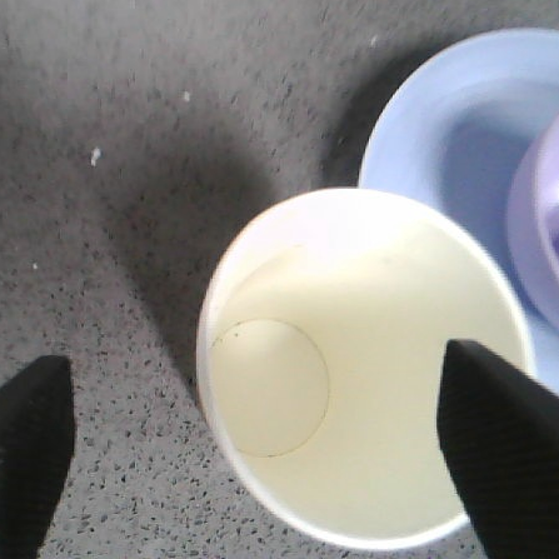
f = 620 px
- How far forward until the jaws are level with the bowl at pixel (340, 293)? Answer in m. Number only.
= 0.092
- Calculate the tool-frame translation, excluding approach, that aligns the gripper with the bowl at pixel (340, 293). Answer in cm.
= right 3.1, down 2.8
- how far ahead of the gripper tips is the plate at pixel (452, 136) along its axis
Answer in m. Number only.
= 0.207
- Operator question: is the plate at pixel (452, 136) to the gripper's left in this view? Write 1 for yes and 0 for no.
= 0
